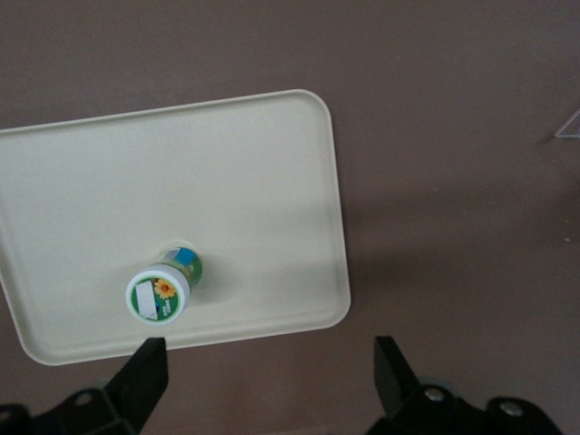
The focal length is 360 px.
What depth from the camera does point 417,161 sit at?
1.270 feet

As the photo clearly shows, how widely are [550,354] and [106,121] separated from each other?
1.949ft

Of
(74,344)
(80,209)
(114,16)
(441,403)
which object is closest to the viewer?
(441,403)

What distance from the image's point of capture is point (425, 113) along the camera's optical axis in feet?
1.236

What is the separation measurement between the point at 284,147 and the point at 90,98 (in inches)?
8.09

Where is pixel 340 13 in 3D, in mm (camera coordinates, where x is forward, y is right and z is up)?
(354, 52, 207)

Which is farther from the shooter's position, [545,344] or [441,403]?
[545,344]

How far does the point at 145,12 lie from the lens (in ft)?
1.146

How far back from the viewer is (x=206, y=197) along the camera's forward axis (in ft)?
1.267

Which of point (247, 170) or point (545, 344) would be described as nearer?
point (247, 170)

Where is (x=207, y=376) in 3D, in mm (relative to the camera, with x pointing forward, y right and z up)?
(433, -101, -195)

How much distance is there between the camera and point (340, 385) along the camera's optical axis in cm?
44.1

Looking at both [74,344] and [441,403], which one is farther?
[74,344]

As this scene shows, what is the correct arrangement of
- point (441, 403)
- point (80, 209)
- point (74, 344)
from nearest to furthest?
point (441, 403) → point (80, 209) → point (74, 344)

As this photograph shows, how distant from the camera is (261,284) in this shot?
408 mm

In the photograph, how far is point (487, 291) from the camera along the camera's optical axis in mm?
421

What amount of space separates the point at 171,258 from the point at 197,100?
6.50 inches

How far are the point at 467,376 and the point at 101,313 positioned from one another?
456 mm

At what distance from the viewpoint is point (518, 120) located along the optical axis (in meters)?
0.381

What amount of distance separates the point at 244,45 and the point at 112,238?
0.251 meters

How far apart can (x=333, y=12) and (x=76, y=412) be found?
0.381 m

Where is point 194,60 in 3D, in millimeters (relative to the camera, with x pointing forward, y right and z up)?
(359, -98, 160)

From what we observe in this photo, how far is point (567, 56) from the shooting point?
1.211 feet
